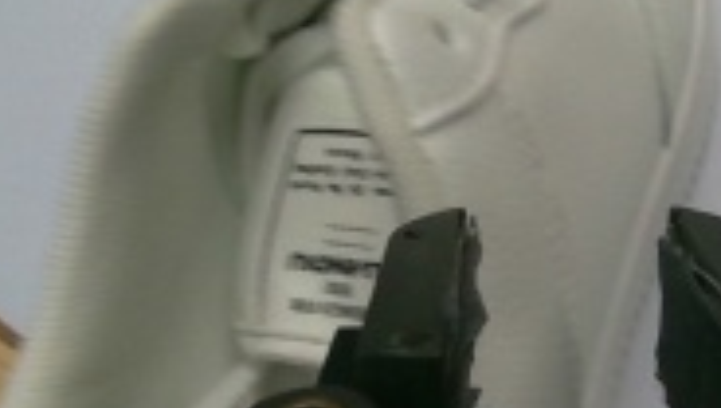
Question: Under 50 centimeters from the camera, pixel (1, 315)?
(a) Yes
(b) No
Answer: a

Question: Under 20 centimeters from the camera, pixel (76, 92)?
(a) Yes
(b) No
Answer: b

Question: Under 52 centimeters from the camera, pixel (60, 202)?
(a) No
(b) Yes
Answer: b

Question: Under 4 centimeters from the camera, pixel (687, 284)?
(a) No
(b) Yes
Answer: a

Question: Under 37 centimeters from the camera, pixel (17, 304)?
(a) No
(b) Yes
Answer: b

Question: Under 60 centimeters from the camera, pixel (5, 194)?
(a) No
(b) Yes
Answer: b

